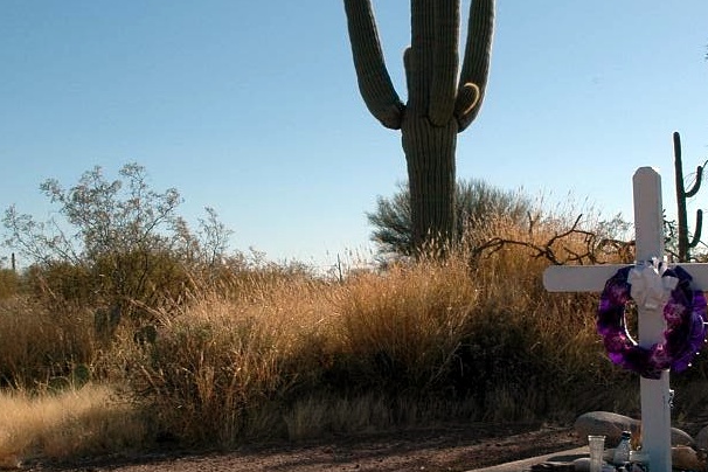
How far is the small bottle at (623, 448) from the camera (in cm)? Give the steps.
Endpoints: (627, 430), (620, 466)
Physical size ≈ 22.2 cm
Size in the image = √((627 − 620)² + (466 − 430)²) = 37 px
Focal length ≈ 1100 px
Depth = focal length × physical size ÷ size in the image = 1100 × 22.2 ÷ 37 = 660.0 cm
